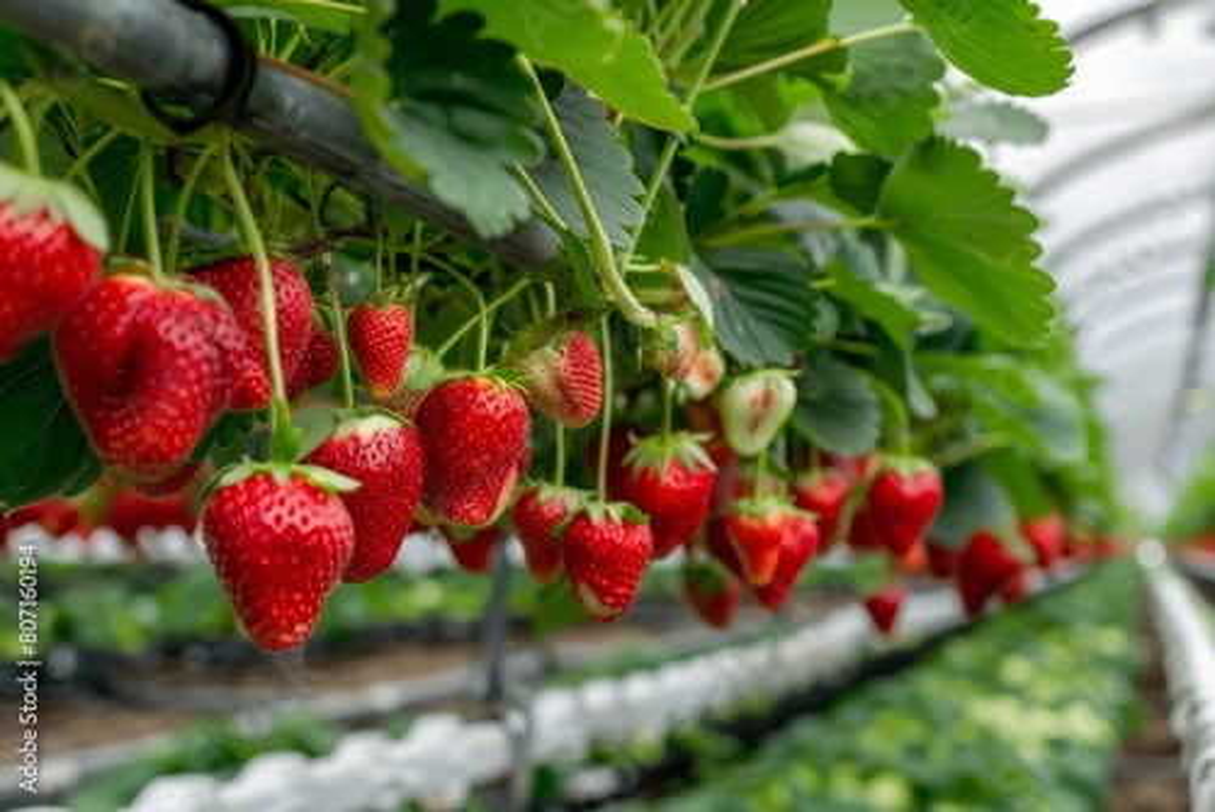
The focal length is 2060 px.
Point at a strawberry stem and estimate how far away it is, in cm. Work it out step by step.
Location: (268, 309)
Edges: (227, 127), (290, 460)
Size in pixels = √((290 - 227)² + (460 - 127)²) = 339 px
Actual size ≈ 7.6 cm
Distance = focal length · actual size / size in pixels = 2060 · 7.6 / 339 = 46.2 cm
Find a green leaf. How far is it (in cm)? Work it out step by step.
Location: (968, 239)
Edges: (905, 154), (1041, 339)
Size in pixels = √((1041 - 905)² + (339 - 154)²) = 230 px
Actual size ≈ 7.3 cm
Distance = focal length · actual size / size in pixels = 2060 · 7.3 / 230 = 65.4 cm
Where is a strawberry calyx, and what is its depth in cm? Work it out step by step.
Location: (667, 453)
Edges: (625, 455), (708, 453)
Size in pixels = √((708 - 625)² + (455 - 453)²) = 83 px
Actual size ≈ 2.7 cm
Distance = focal length · actual size / size in pixels = 2060 · 2.7 / 83 = 67.0 cm
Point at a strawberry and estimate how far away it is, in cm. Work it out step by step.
Location: (147, 373)
Edges: (144, 278), (149, 482)
Size in pixels = √((149 - 144)² + (482 - 278)²) = 204 px
Actual size ≈ 4.3 cm
Distance = focal length · actual size / size in pixels = 2060 · 4.3 / 204 = 43.4 cm
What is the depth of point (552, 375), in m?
0.544
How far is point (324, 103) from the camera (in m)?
0.443
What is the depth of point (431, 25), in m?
0.435
